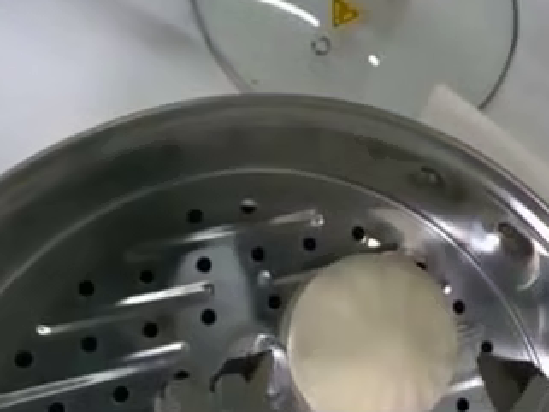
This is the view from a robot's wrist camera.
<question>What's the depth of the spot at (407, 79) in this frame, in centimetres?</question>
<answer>about 47.0 centimetres</answer>
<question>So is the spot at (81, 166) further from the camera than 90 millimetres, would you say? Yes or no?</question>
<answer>yes</answer>
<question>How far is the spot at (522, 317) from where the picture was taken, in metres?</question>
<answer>about 0.257 metres</answer>
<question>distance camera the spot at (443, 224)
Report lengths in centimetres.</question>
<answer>about 25.9 centimetres</answer>
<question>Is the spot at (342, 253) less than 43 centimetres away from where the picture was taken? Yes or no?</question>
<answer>yes</answer>
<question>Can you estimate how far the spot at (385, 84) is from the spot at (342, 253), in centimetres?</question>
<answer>about 24.1 centimetres</answer>
